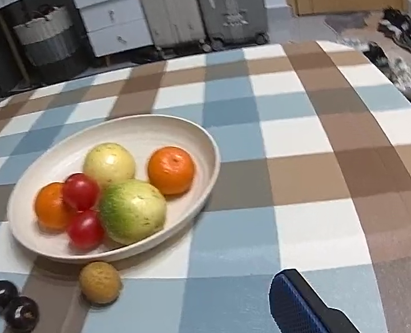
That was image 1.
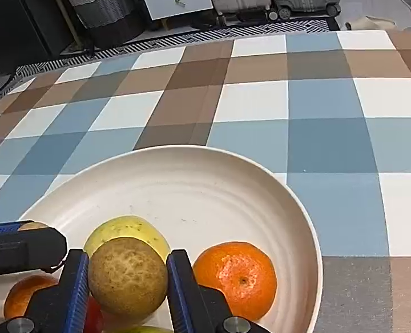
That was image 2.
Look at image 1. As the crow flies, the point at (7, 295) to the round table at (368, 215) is 10.9 inches.
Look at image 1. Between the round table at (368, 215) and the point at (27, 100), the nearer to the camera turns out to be the round table at (368, 215).
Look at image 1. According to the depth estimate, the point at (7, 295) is 8.3 inches from the camera.
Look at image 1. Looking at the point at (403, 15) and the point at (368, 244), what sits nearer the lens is the point at (368, 244).
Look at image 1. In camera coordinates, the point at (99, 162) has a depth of 11.0 inches.
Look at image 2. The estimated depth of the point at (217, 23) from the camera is 66.5 inches.
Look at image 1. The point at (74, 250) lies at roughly 10.3 inches from the camera.
